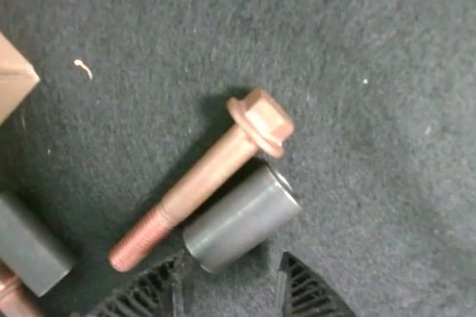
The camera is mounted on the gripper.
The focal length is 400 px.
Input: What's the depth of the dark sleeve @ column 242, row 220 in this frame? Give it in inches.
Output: 4.9
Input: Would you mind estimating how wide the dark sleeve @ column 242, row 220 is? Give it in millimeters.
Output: 19
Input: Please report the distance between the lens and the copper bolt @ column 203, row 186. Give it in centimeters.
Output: 12.6
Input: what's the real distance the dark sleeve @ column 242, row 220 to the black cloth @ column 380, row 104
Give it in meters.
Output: 0.053
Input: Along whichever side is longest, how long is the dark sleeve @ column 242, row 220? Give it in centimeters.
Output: 3.9
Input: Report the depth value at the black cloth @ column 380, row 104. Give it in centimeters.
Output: 11.5
